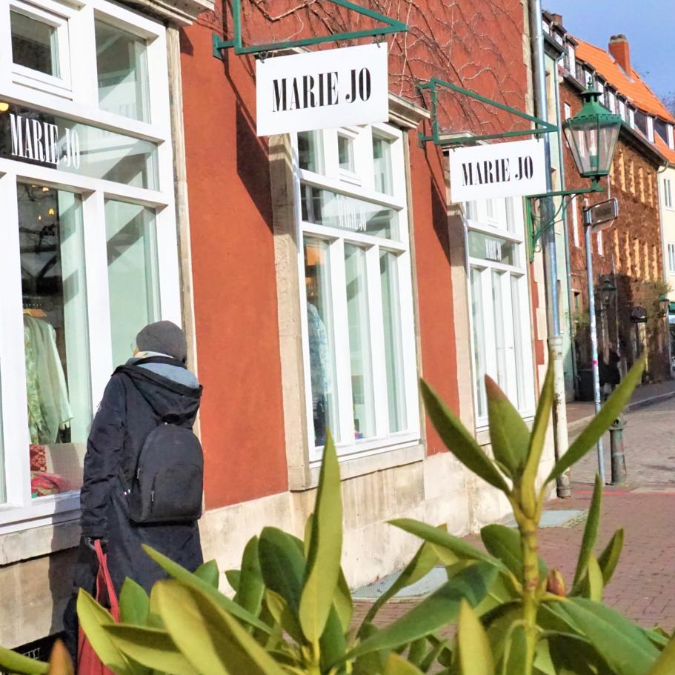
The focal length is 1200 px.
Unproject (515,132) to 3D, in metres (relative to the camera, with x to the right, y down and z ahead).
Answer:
(1.63, -1.89, 11.08)

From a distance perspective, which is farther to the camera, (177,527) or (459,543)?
(177,527)

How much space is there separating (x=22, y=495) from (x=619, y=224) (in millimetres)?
40600

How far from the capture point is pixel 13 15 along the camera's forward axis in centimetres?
601

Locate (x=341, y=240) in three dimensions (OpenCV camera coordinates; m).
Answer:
(0.03, -0.77, 9.53)

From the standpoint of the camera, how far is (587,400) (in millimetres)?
37151

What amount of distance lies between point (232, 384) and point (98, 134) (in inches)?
72.9

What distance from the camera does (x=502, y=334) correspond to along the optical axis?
1368 centimetres

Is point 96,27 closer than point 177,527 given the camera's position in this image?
No

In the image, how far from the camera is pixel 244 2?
26.6 feet

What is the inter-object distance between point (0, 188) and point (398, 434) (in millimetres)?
5230

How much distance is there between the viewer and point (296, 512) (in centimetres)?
824

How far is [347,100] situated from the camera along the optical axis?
7.26 m

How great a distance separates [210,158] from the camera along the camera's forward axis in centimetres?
753

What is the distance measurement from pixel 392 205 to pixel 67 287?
4.61m

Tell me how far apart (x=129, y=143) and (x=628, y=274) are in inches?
1566

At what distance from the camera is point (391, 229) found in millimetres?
10561

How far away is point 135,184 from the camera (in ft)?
22.9

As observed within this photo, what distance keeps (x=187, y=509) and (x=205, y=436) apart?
1731 mm

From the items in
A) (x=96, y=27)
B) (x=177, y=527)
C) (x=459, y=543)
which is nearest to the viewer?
(x=459, y=543)

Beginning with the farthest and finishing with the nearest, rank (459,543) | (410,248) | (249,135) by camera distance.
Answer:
(410,248), (249,135), (459,543)

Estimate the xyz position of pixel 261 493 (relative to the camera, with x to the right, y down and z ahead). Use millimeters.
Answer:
(-501, 1025, 7879)

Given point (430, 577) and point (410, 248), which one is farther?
point (410, 248)
